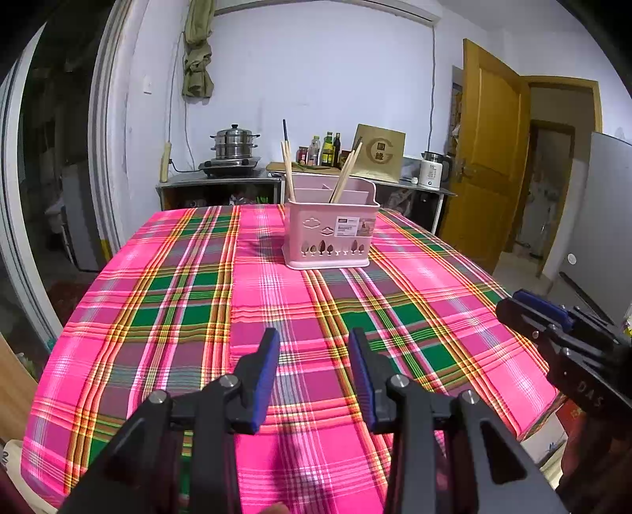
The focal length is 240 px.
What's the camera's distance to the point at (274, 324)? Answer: 0.278 m
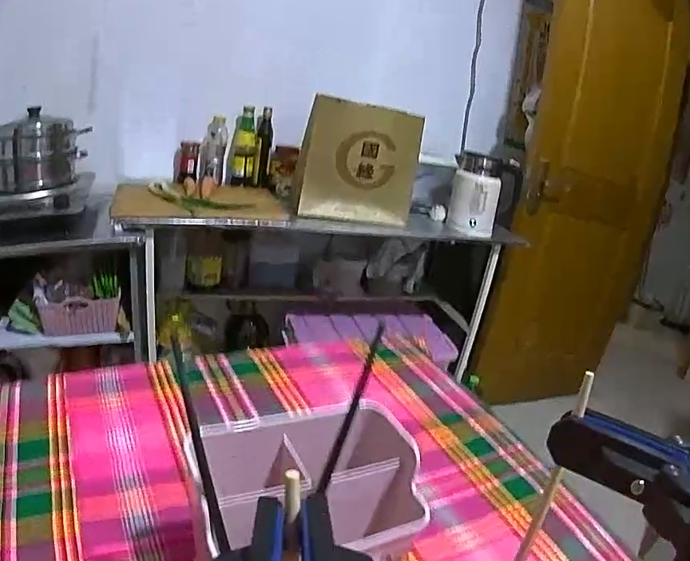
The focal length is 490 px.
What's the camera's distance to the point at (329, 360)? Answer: 0.668 m
